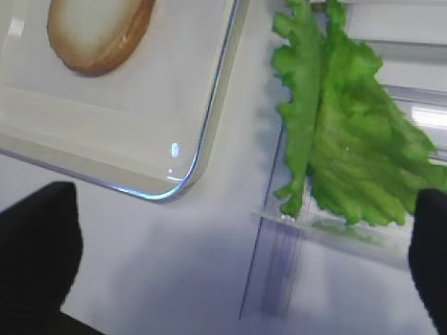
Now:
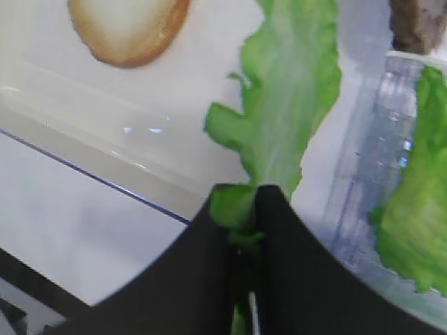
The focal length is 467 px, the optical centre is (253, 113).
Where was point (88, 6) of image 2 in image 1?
[64, 24]
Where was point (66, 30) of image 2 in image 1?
[46, 53]
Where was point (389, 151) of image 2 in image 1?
hidden
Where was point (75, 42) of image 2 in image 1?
[53, 62]
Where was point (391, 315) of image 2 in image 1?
on the gripper
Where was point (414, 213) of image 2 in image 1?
[324, 129]
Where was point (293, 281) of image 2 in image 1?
on the gripper
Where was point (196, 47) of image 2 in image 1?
[155, 50]
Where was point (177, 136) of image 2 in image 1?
[139, 130]
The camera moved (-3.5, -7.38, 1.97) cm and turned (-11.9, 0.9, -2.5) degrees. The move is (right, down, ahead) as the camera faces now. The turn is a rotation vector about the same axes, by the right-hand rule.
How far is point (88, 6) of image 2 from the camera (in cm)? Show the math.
Match in image 1: (64, 24)
Lens distortion: small
With the camera's turn undone = (64, 24) rotated by (11.9, -0.9, 2.5) degrees = (49, -92)
Shift in y = -92 − 6 = -98 px
Pixels from centre = -92 − 113 = -205 px
Depth = (focal length × move down − pixels from centre × move ahead) ÷ shift = (467 × (-7.38) − (-205) × 1.97) ÷ (-98) = (-3446.46 − (-403.85)) ÷ (-98) = -3042.61 ÷ (-98) = 31.0 cm
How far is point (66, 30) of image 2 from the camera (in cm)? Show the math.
Match in image 1: (46, 53)
Lens distortion: small
With the camera's turn undone = (46, 53) rotated by (11.9, -0.9, 2.5) degrees = (31, -61)
Shift in y = -61 − 30 = -91 px
Pixels from centre = -61 − 113 = -174 px
Depth = (focal length × move down − pixels from centre × move ahead) ÷ shift = (467 × (-7.38) − (-174) × 1.97) ÷ (-91) = (-3446.46 − (-342.78)) ÷ (-91) = -3103.68 ÷ (-91) = 34.1 cm
